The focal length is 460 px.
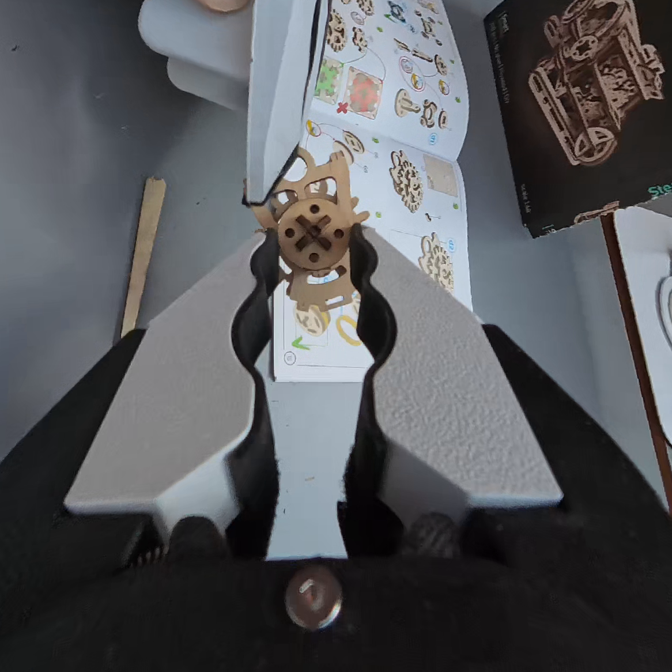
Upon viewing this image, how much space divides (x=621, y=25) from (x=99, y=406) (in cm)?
36.6

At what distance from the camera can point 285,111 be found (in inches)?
5.71

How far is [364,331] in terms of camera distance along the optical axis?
11.1 cm

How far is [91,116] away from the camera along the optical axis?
0.185 m

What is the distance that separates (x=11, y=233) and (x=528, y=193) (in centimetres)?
32.9

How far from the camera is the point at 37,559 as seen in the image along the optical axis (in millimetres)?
60

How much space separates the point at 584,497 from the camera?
0.225 ft

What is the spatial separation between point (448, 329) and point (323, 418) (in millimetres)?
145

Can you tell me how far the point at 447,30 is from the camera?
321 millimetres

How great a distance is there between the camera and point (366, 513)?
0.231m

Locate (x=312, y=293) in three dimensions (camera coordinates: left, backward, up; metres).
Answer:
(0.008, -0.157, 0.016)

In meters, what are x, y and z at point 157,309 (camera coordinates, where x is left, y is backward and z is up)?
(0.075, -0.193, 0.013)

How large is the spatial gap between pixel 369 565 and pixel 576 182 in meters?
0.330

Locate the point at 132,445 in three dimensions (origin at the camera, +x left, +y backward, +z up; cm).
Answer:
(3.1, -7.3, -1.6)

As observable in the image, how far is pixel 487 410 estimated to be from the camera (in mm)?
80

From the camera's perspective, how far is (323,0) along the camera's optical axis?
0.561 feet
